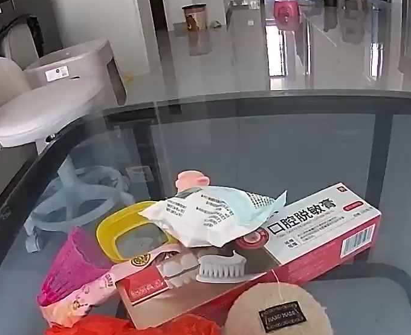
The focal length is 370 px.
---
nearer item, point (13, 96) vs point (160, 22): Point (13, 96)
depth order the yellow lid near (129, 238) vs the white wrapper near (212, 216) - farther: The yellow lid
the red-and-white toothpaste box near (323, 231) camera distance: 26.3 centimeters
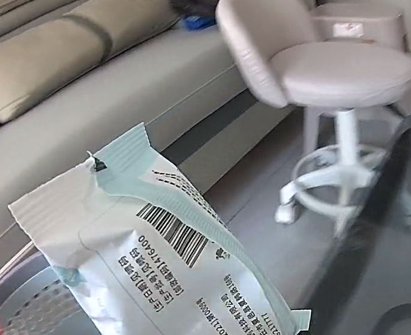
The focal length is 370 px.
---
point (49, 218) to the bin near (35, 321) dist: 34.2 centimeters
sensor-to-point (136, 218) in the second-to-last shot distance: 35.1 centimeters
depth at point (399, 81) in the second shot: 61.1 centimeters
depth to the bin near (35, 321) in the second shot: 35.6 centimeters
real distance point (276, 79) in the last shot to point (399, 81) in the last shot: 23.1 centimeters
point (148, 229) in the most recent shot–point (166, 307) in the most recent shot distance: 2.1 centimeters
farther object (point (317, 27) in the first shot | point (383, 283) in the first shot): Point (317, 27) in the first shot
